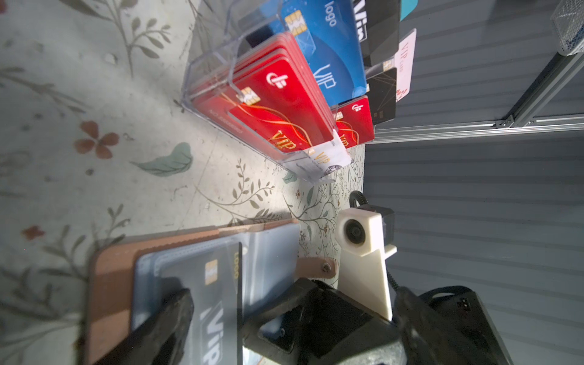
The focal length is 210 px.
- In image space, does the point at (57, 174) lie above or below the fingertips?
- Above.
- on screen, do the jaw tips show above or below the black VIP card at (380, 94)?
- Below.
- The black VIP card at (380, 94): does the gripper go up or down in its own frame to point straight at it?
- Up.
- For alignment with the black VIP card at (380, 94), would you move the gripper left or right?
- Right.
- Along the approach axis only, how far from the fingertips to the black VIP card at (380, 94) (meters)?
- Approximately 0.152 m.
